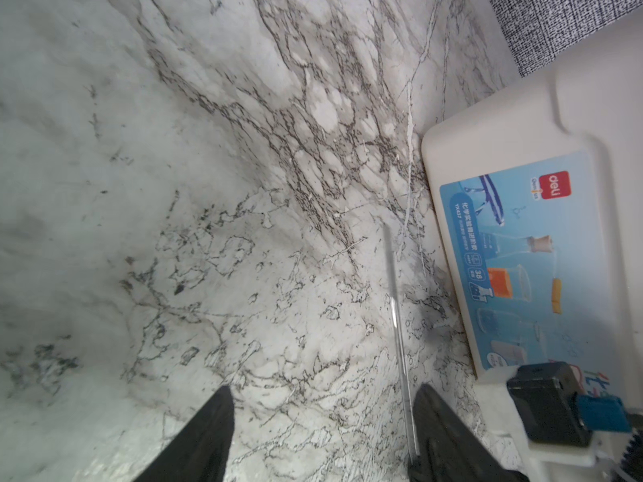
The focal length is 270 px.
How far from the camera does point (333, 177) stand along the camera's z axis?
19.3 cm

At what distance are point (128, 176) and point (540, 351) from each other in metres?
0.305

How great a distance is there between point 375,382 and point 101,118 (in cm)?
22.1

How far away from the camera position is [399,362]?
221 millimetres

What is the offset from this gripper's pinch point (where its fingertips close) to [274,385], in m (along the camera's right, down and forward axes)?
(-0.028, 0.027, 0.064)

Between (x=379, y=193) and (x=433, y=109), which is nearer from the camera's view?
(x=379, y=193)

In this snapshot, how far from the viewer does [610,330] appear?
0.578 ft

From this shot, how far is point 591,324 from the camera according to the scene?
184 millimetres

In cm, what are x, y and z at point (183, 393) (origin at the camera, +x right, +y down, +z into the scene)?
(-6.7, 7.0, 13.0)

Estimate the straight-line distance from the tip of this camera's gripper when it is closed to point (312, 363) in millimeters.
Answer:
83

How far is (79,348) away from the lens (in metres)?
0.110

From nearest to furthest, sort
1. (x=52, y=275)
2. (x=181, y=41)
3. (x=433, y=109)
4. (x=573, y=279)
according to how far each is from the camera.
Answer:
1. (x=52, y=275)
2. (x=181, y=41)
3. (x=573, y=279)
4. (x=433, y=109)

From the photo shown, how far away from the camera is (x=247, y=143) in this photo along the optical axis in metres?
0.157

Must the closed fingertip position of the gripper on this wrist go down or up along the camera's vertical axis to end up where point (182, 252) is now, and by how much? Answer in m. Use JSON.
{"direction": "up", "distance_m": 0.048}

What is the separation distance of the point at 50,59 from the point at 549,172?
0.876 feet

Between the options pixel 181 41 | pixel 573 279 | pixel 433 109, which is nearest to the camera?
pixel 181 41

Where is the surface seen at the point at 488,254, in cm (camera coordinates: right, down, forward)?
(14.0, 1.1, 22.5)

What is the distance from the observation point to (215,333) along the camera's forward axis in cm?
14.1

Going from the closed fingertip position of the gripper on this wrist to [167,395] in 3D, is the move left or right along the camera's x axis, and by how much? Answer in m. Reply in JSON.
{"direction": "left", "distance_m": 0.073}

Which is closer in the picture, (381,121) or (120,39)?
(120,39)

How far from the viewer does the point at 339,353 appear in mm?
186

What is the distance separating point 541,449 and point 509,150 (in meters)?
0.170

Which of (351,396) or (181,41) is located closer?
(181,41)

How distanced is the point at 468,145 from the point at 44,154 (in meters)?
0.249

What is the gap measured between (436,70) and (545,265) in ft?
0.669

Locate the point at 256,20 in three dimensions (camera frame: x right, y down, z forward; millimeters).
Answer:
(-39, -124, 166)

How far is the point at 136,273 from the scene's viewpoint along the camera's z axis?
0.123 metres
